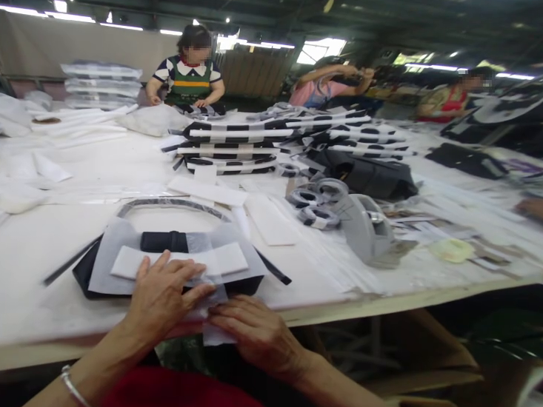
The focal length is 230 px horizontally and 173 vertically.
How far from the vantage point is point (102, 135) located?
79.9 cm

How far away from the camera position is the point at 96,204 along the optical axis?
45.2 centimetres

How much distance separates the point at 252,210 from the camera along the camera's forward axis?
621mm

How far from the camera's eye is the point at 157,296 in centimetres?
27.4

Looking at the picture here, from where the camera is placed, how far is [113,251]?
328mm

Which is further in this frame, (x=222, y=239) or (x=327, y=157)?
(x=327, y=157)

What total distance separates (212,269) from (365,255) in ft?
1.171

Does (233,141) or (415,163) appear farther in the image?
(415,163)

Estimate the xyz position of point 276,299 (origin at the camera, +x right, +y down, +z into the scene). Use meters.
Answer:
(0.002, 0.224, 0.444)

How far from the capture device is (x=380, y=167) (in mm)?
790

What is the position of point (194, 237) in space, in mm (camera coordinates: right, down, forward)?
(-150, 92, 437)

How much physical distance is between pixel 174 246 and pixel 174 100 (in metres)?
1.526

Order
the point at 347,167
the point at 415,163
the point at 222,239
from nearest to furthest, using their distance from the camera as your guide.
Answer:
the point at 222,239, the point at 347,167, the point at 415,163

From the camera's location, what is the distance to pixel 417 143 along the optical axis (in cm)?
145.4

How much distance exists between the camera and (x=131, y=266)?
0.331m

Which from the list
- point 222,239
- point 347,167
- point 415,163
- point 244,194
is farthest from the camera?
point 415,163

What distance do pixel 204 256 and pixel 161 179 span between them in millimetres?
392

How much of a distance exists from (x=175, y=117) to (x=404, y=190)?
0.926 m

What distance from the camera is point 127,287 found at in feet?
0.991

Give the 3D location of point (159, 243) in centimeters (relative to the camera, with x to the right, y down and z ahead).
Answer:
(-20.8, 10.5, 40.0)

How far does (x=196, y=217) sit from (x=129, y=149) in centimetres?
52.3

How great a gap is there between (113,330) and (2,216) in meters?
0.416
